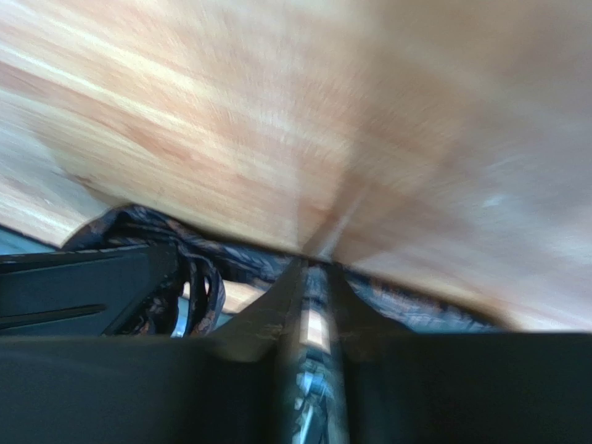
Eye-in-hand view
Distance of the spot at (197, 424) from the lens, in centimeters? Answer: About 5.3 centimeters.
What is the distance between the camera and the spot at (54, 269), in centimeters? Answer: 16.3 centimeters or so.
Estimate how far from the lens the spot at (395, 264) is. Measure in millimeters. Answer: 128 millimeters.
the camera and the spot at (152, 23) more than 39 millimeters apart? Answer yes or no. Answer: yes
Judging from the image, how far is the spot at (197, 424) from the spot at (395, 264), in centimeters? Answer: 8.8 centimeters
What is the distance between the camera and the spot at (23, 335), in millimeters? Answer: About 154 millimeters from the camera.
